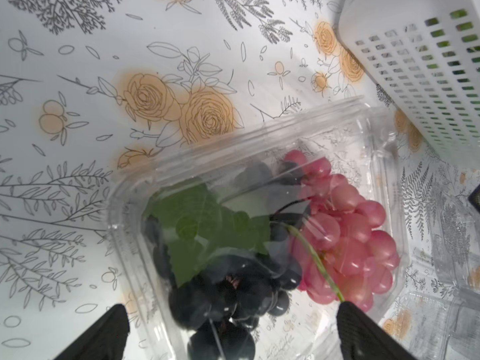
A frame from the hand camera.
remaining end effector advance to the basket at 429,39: 124 mm
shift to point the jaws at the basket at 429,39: right: 143 mm, up: 102 mm
